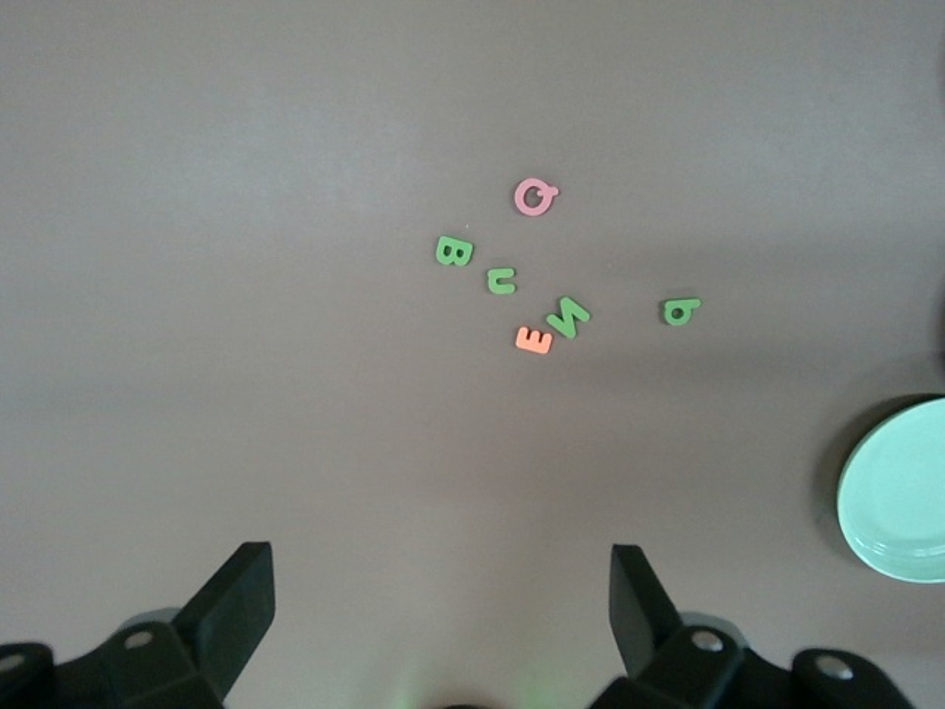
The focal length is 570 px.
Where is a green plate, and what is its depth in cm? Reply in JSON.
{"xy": [891, 501], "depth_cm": 57.8}
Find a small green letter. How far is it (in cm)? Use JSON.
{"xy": [454, 251], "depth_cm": 52.8}
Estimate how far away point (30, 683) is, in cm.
9.4
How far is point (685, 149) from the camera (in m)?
0.503
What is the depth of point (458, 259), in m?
0.531
